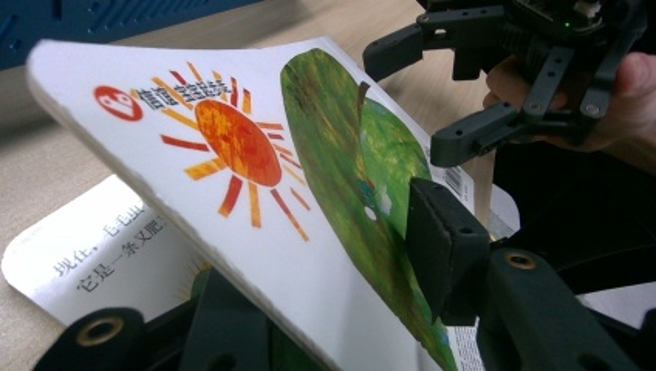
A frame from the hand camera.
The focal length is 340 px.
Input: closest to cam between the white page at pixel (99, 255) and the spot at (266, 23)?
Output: white page at pixel (99, 255)
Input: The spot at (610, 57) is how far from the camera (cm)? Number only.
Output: 16.1
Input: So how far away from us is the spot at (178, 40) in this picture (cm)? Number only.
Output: 15.4
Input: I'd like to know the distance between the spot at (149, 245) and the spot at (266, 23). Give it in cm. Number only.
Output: 15.4
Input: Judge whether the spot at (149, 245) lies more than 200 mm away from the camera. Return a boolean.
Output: False
